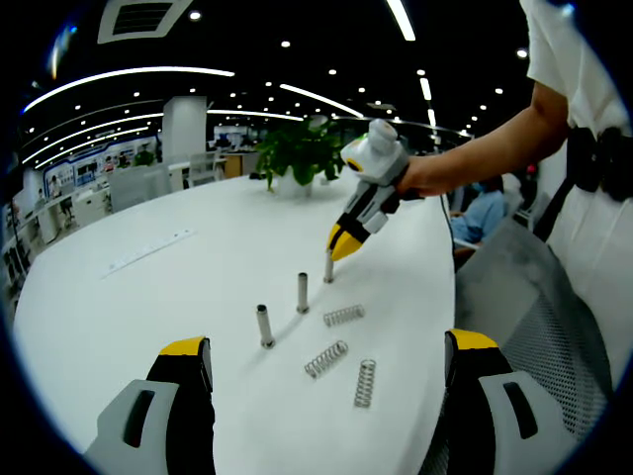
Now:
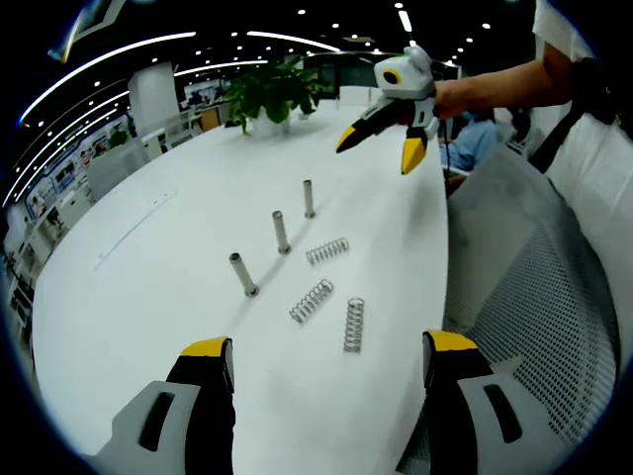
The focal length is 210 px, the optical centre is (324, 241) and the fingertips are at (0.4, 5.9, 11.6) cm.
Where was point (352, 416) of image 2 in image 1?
[357, 463]
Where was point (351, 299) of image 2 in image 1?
[364, 360]
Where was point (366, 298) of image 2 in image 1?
[377, 360]
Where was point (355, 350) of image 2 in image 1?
[365, 405]
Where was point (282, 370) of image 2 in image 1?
[292, 418]
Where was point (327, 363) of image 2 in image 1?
[339, 417]
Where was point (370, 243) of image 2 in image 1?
[383, 312]
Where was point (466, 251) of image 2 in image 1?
[468, 322]
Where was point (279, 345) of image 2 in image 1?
[291, 396]
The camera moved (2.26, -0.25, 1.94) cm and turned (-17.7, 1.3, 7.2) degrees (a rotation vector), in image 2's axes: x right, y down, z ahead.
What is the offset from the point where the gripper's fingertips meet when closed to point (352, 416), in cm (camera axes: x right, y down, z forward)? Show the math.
Match in image 1: (357, 463)
Lens distortion: too large to triangulate
Estimated depth ≈ 12.9 cm
Right of the camera ≈ 2.4 cm
Down from the camera ≈ 14.5 cm
From the fingertips = (right, down, depth) − fingertips = (2.4, 14.5, 12.9) − (0.4, 5.9, 11.6) = (2.0, 8.6, 1.3) cm
Between the fingers? no
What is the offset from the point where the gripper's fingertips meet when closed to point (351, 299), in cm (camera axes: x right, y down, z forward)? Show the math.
Match in image 1: (364, 360)
Lens distortion: too large to triangulate
Estimated depth ≈ 20.6 cm
Right of the camera ≈ 2.8 cm
Down from the camera ≈ 5.8 cm
From the fingertips = (right, down, depth) − fingertips = (2.8, 5.8, 20.6) − (0.4, 5.9, 11.6) = (2.4, -0.1, 9.0) cm
Between the fingers? no
